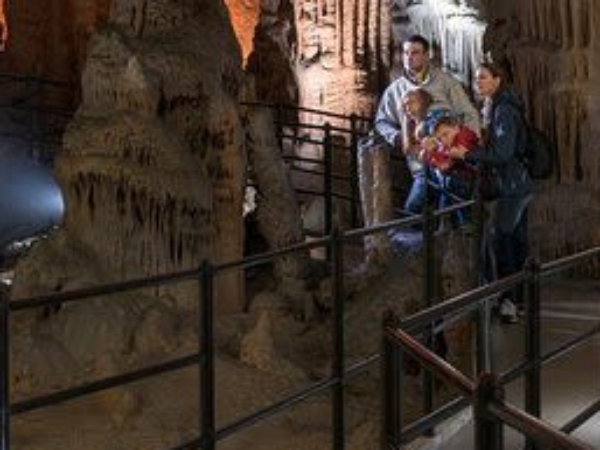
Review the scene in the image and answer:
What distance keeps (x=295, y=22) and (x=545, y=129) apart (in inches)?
193

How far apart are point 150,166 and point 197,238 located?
0.69 metres

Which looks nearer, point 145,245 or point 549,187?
point 145,245

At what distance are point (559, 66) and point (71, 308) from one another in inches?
224

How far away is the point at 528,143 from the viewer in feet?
28.1

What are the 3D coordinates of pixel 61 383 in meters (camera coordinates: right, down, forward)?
(-1.63, 1.09, 10.34)

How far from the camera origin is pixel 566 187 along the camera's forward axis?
13793mm

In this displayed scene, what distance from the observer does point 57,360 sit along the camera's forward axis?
10.3 m

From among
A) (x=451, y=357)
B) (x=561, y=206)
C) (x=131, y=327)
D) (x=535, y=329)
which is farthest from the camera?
(x=561, y=206)

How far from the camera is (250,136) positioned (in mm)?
13086

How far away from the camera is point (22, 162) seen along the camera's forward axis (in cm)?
1846

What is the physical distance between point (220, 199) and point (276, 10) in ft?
26.6

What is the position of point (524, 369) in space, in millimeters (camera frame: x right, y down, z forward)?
(681, 439, 4482)

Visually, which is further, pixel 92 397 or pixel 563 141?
pixel 563 141

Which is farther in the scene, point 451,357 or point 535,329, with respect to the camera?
point 451,357

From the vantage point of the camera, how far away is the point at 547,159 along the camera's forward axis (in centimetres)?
850

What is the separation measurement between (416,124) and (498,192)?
71 centimetres

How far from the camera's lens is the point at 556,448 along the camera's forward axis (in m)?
2.08

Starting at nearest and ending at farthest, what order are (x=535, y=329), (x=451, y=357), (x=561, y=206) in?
1. (x=535, y=329)
2. (x=451, y=357)
3. (x=561, y=206)

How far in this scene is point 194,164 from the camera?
11400 millimetres

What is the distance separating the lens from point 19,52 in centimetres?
1989

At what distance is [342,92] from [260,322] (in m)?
7.41

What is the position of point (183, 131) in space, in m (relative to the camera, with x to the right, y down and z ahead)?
(-0.92, -0.74, 11.77)
